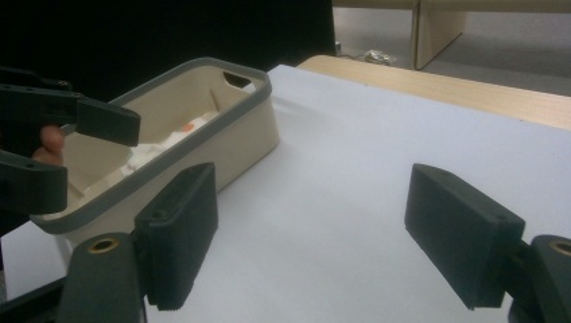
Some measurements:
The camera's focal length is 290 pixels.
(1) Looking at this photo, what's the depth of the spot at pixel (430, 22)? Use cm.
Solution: 159.8 cm
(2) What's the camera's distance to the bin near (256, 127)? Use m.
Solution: 0.341 m
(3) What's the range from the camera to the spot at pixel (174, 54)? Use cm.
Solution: 97.2 cm
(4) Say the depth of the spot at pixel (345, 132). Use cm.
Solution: 37.5 cm
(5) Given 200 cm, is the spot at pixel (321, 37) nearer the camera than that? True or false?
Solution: true
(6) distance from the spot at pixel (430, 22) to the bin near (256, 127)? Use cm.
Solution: 167.3 cm
